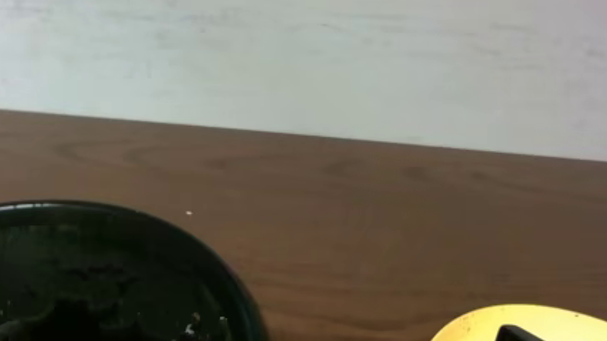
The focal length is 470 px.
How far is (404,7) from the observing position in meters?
0.550

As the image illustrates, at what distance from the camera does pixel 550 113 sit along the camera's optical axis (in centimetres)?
59.8

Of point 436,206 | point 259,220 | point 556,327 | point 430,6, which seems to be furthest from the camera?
point 430,6

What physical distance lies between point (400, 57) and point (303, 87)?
0.121m

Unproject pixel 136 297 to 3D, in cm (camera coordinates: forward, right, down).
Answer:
(32.3, -12.2, 9.3)

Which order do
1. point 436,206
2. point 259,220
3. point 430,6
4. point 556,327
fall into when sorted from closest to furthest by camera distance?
point 556,327
point 259,220
point 436,206
point 430,6

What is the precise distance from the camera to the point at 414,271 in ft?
1.262

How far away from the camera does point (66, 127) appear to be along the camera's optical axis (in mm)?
584

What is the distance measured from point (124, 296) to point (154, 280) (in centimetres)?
2.6

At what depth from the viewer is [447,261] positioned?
1.314ft

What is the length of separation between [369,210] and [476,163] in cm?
18.7

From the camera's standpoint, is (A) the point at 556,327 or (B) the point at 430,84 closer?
(A) the point at 556,327

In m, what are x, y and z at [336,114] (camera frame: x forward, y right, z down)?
(0.607, 0.040, -0.071)

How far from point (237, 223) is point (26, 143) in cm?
31.2

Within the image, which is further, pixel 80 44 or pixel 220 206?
pixel 80 44

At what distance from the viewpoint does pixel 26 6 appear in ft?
1.849

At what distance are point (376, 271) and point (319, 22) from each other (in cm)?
31.5

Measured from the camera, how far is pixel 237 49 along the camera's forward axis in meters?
0.576

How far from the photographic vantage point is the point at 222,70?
589 millimetres

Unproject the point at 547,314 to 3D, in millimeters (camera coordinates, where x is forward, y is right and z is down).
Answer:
(311, 157, 94)

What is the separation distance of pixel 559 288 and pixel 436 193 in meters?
0.154

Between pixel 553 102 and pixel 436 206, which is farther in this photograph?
pixel 553 102

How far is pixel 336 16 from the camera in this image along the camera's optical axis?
21.89 inches
